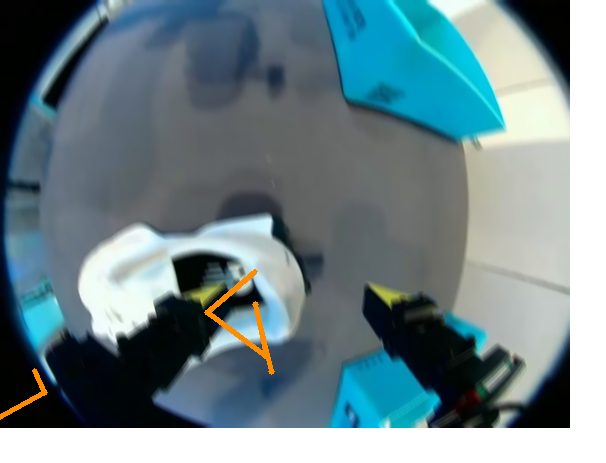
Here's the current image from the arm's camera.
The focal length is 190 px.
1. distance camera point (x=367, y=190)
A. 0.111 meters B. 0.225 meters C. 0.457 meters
B
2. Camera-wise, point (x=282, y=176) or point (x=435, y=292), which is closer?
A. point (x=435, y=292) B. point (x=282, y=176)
B
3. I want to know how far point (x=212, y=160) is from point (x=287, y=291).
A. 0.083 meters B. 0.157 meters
B
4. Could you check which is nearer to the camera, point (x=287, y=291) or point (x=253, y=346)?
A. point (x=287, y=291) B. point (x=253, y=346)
A
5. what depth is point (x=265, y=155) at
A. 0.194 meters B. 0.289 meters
A
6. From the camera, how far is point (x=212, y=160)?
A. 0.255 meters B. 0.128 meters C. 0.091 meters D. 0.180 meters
D
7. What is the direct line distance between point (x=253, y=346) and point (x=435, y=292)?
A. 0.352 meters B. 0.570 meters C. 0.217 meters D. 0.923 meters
A
